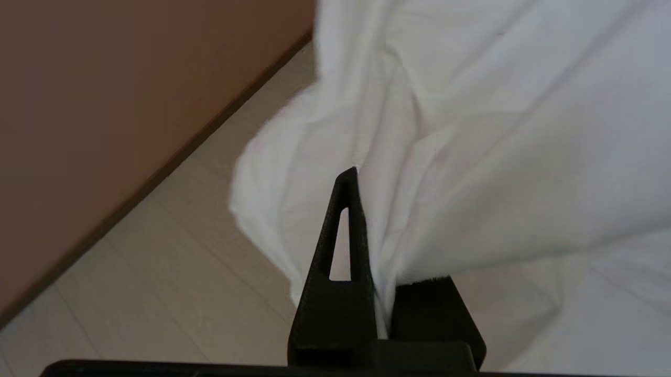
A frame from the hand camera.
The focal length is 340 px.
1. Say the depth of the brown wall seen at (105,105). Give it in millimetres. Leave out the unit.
957
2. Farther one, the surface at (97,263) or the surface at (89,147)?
surface at (97,263)
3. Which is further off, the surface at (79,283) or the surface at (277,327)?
surface at (79,283)
